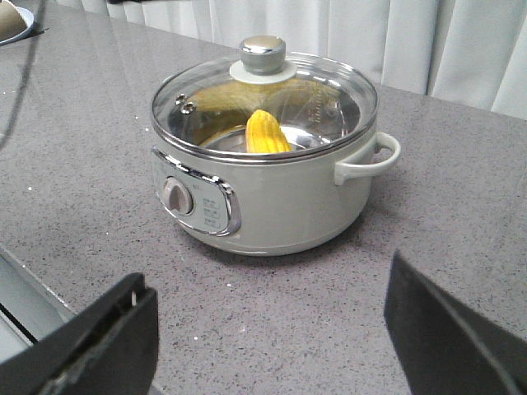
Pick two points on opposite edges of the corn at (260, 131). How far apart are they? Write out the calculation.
Real span ≈ 4.4 cm
Edges: (245, 131), (281, 131)
Apparent span = 281 - 245 = 36 px
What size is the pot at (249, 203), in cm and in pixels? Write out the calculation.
Real span ≈ 24.2 cm
Edges: (161, 201), (376, 95)
Apparent span = √((376 - 161)² + (201 - 95)²) = 240 px
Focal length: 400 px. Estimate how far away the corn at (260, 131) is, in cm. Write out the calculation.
Depth = focal length × real span / apparent span = 400 × 4.4 / 36 = 48.9 cm
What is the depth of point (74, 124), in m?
0.686
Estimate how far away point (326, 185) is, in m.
0.370
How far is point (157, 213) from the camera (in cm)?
50.1
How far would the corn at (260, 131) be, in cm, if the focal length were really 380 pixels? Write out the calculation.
Depth = focal length × real span / apparent span = 380 × 4.4 / 36 = 46.4 cm
